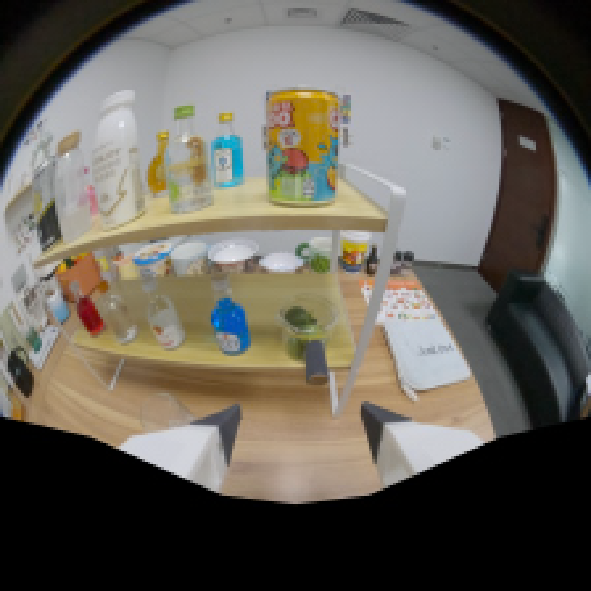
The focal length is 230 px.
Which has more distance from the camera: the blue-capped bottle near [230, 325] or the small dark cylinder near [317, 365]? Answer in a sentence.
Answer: That's the blue-capped bottle.
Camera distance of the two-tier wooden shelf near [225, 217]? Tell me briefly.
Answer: Maybe 0.148m.
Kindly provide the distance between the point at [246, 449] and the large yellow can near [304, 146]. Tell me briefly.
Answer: Estimated: 0.391m.
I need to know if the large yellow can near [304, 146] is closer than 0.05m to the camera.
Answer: No
